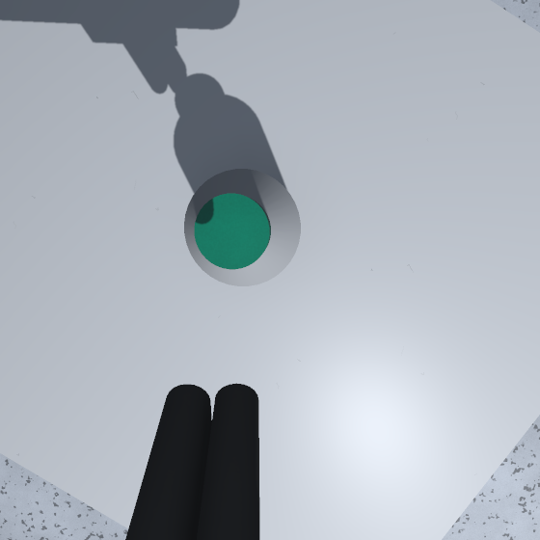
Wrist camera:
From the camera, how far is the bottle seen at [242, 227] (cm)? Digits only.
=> 16.0
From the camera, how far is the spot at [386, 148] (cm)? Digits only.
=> 26.3
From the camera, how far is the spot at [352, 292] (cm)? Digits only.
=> 27.7
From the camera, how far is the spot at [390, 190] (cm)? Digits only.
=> 26.6
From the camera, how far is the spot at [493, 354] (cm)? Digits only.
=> 27.8
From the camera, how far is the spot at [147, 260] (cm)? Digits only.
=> 28.1
